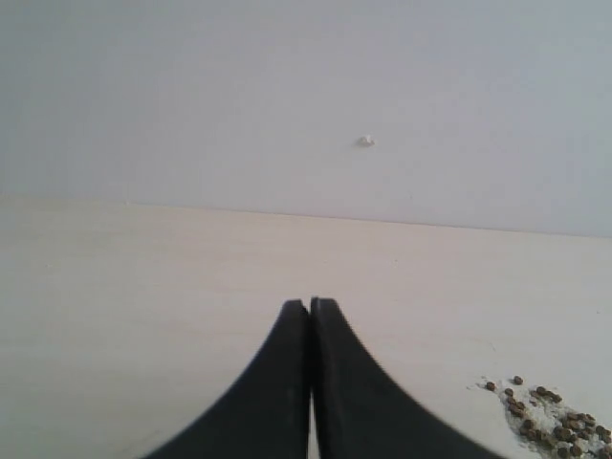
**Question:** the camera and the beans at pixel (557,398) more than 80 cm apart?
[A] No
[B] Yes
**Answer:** [A]

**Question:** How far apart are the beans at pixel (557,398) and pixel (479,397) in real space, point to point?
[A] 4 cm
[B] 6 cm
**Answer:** [B]

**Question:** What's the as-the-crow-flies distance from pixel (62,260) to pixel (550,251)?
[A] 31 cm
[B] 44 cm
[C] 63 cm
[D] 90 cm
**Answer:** [C]

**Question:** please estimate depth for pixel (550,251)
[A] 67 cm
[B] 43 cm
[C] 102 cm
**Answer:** [A]

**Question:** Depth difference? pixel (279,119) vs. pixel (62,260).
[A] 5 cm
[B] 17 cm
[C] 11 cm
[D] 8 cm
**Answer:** [C]

